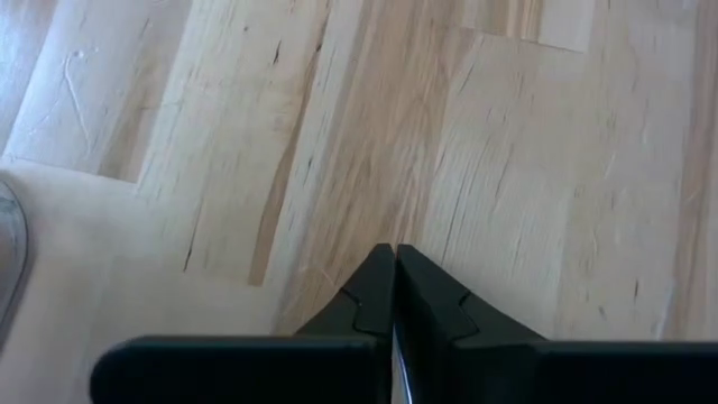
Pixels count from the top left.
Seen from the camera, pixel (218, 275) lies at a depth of 0.108 m.
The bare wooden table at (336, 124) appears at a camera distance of 0.113 m.
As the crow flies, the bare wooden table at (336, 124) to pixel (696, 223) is 0.112 m.
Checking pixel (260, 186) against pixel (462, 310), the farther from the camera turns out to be pixel (260, 186).
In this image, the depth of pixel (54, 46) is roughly 0.117 m.
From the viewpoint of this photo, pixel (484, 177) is 0.110 m away.
